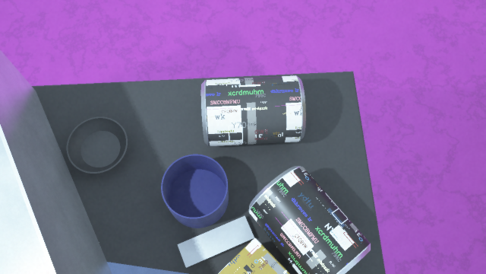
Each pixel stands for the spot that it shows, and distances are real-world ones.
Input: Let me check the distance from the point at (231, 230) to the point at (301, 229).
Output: about 9.3cm
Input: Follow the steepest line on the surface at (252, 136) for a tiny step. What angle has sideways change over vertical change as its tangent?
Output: about 16 degrees
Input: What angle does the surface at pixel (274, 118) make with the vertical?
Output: about 51 degrees
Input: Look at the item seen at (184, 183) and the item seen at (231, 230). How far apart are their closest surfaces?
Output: about 0.7cm
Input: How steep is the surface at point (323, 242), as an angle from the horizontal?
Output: about 9 degrees
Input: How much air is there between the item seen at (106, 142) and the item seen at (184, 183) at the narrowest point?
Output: about 6.1cm
